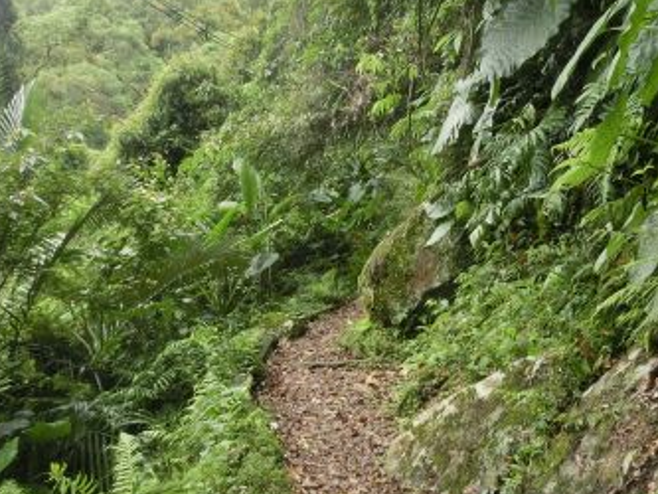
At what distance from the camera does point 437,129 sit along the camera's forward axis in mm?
5813

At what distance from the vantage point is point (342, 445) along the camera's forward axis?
369 centimetres

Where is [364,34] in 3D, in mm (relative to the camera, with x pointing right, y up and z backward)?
(426, 2558, -8186)

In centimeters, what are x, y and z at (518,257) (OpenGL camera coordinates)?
(112, -7, -399)

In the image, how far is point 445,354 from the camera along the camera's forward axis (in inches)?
150

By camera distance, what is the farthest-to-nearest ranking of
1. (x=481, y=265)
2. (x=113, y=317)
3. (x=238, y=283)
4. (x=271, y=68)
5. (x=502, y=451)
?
(x=271, y=68) → (x=238, y=283) → (x=113, y=317) → (x=481, y=265) → (x=502, y=451)

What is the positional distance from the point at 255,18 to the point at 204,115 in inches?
111

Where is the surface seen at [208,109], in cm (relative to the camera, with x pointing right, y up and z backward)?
(-223, 253, -1244)

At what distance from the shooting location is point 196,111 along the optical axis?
41.1 feet

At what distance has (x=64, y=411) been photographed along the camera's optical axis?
4653 mm

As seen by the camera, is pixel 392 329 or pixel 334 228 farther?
pixel 334 228

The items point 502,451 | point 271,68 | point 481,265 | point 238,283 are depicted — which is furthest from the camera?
point 271,68

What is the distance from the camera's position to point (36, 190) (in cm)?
463

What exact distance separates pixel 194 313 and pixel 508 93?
3745 millimetres

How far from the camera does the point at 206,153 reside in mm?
10586

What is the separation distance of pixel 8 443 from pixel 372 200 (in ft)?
14.4

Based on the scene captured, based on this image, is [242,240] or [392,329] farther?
[242,240]

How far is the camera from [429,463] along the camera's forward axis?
3092 millimetres

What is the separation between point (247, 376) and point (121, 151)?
8.82m

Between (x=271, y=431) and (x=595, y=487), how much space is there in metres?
1.93

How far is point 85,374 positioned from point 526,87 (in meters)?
4.14

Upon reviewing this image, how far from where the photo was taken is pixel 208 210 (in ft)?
28.0

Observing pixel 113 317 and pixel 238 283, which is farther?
pixel 238 283
